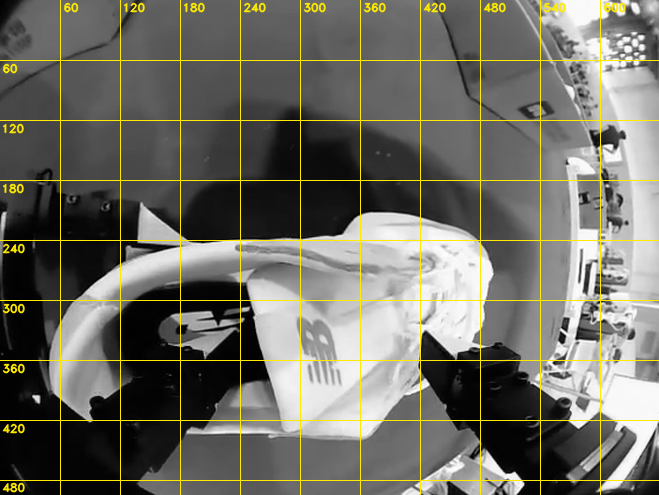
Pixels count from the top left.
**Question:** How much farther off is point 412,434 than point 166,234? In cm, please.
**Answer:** The gap is 13.9 cm.

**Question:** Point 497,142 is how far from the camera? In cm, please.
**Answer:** Roughly 28.9 cm.

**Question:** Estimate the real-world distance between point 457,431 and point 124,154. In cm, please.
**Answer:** Roughly 55.7 cm.

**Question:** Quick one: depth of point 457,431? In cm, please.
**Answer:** About 30.5 cm from the camera.

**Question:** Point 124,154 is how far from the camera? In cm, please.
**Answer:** The camera is 12.1 cm from point 124,154.

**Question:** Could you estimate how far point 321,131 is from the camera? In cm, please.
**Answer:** Estimated at 17.9 cm.

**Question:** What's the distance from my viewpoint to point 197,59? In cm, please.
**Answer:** Estimated at 13.3 cm.

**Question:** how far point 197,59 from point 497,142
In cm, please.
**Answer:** Roughly 38.7 cm in a straight line.

